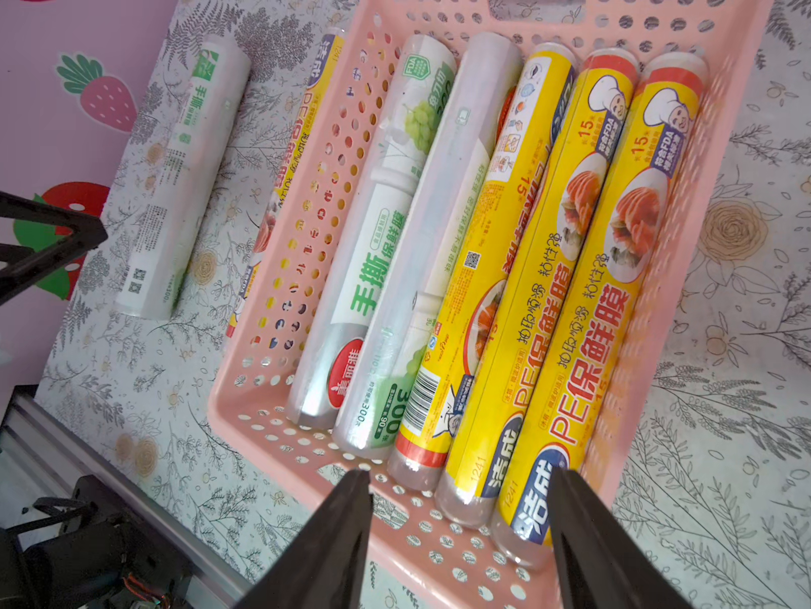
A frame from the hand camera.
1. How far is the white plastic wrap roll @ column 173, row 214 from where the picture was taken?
0.371 m
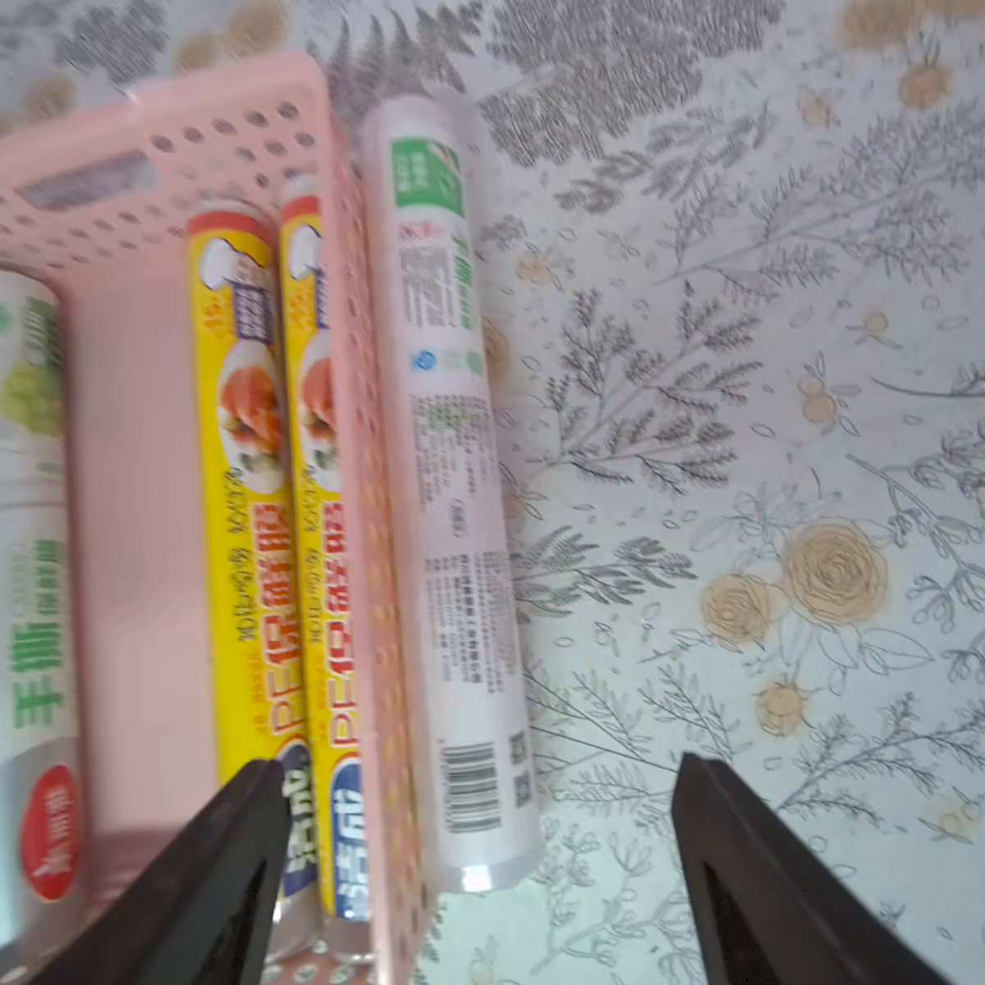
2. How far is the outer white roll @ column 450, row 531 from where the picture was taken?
0.216 m
